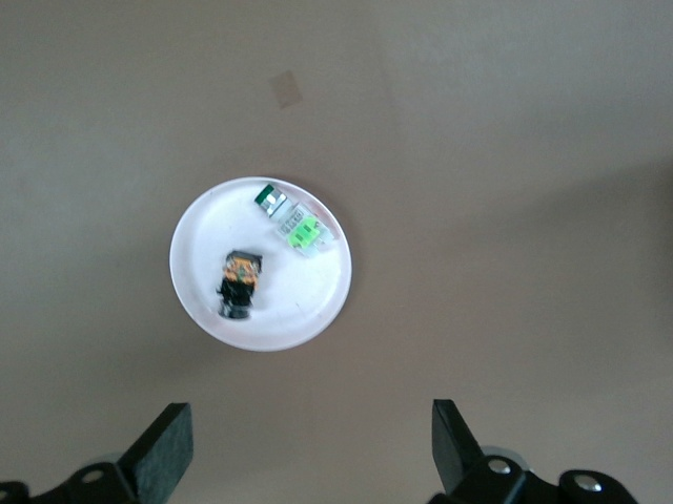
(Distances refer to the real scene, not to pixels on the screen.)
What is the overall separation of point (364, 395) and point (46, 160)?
41.7 centimetres

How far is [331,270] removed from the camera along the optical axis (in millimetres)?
434

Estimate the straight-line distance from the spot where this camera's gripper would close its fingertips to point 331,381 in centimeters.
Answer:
31.8

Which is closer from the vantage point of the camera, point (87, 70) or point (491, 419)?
point (87, 70)

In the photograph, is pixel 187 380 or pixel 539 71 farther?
pixel 187 380

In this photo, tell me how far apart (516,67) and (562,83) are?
0.048 m

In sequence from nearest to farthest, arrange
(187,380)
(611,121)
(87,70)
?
(87,70)
(611,121)
(187,380)

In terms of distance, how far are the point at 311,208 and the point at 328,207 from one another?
1.9 cm

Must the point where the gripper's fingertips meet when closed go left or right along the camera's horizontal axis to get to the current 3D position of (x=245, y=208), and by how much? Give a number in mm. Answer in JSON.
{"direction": "left", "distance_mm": 86}

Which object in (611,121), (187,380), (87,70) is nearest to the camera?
(87,70)

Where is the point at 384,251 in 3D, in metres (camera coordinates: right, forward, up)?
(0.047, 0.433, 0.005)

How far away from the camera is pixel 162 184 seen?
1.337 feet

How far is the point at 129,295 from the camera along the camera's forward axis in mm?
437

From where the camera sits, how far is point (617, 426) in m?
0.498

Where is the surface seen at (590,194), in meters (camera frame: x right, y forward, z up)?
(0.262, 0.423, 0.065)

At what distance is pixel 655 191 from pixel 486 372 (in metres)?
0.264

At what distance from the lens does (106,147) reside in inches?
15.61

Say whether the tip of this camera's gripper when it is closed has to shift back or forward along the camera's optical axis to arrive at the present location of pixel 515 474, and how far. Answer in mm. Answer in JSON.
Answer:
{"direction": "back", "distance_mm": 64}

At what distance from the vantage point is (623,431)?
0.500m

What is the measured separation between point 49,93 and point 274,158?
0.219 meters

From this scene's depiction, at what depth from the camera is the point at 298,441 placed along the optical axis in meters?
0.491

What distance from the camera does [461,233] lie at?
1.410 ft

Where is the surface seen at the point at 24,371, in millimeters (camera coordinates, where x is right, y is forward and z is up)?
(-356, 456, -130)

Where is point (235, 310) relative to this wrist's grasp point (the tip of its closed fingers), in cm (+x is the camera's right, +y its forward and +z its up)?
(-9.7, 25.2, 0.7)

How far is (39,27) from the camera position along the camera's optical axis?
368 mm

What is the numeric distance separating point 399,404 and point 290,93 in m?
0.364

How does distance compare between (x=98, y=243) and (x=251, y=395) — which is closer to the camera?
(x=98, y=243)
